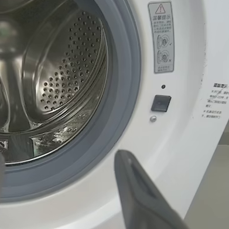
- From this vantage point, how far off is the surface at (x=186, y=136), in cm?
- Somewhere near 39.3 centimetres.
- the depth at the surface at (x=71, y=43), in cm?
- Close to 59.1 centimetres.
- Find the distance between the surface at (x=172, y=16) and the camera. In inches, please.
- Around 13.0 inches.
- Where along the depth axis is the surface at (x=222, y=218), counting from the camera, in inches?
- Approximately 37.3 inches.
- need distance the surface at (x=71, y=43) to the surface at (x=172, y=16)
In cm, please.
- Approximately 30.4 centimetres.
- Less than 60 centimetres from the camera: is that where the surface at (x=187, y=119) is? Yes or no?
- Yes
